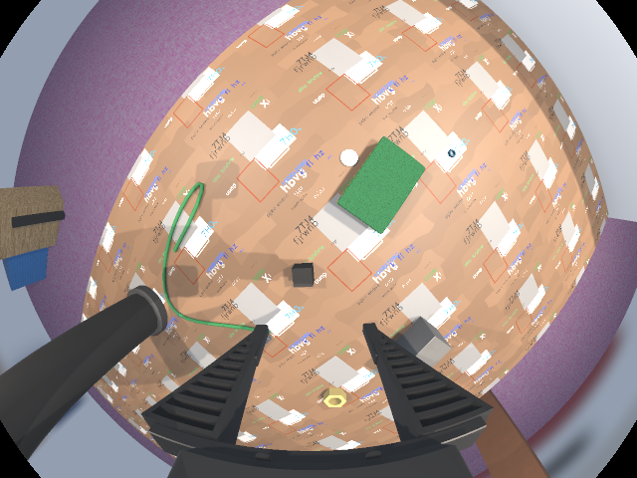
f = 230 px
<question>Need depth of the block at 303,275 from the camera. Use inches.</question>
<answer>10.1in.</answer>
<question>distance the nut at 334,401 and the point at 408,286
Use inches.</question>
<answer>8.9in.</answer>
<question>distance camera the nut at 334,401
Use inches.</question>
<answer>12.0in.</answer>
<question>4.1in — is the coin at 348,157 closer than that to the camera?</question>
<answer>No.</answer>
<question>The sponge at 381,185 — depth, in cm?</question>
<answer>23.4cm.</answer>
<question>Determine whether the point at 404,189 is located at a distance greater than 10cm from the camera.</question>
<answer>Yes.</answer>
